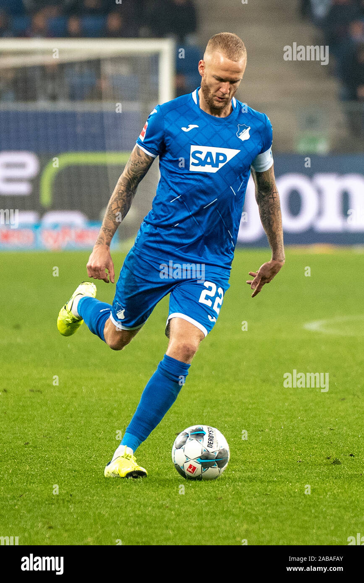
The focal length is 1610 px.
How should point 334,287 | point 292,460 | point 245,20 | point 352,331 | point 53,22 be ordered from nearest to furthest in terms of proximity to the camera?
point 292,460 → point 352,331 → point 334,287 → point 53,22 → point 245,20

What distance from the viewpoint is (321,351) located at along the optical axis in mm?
14289

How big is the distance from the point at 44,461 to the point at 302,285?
52.7 ft

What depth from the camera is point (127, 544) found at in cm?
571

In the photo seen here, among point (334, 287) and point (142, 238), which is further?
point (334, 287)

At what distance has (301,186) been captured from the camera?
3195cm

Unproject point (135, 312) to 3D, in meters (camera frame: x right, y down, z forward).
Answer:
(-0.24, 0.11, 8.29)

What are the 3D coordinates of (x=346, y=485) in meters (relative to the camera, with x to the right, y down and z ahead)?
(0.74, 0.87, 7.21)

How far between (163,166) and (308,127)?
88.5 ft

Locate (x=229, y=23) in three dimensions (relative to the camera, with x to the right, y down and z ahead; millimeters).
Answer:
(1402, -7932, 47531)

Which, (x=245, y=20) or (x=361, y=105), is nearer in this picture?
(x=361, y=105)

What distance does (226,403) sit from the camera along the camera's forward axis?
34.4 ft

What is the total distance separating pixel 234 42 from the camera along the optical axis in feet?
24.5

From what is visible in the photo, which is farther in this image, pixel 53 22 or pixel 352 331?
pixel 53 22

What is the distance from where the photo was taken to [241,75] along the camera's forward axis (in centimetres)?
752

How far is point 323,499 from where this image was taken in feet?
22.3

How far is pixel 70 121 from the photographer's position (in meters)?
30.8

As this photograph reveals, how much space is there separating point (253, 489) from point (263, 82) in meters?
39.7

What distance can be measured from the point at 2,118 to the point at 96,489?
2421cm

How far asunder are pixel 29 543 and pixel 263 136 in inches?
119

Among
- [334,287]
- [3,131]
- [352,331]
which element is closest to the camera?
[352,331]

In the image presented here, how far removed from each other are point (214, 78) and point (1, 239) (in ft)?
80.5

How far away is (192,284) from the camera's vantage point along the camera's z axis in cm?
785
